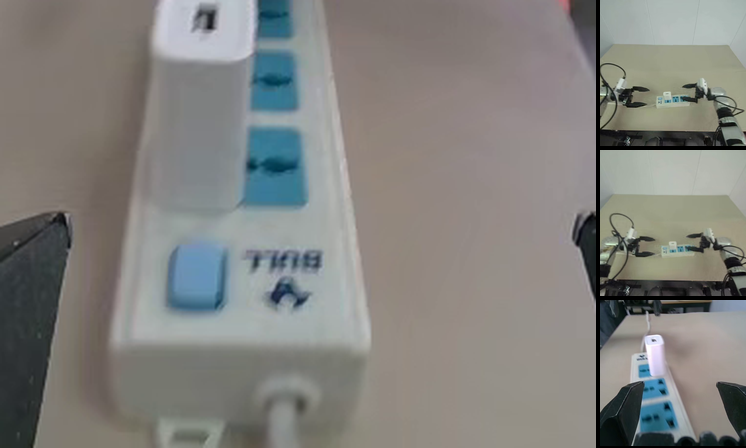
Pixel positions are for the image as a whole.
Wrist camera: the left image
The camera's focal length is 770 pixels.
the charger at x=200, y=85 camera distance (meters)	0.17
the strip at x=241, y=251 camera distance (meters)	0.19
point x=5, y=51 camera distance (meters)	0.29
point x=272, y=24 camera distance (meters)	0.26
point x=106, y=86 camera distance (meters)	0.28
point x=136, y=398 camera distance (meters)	0.18
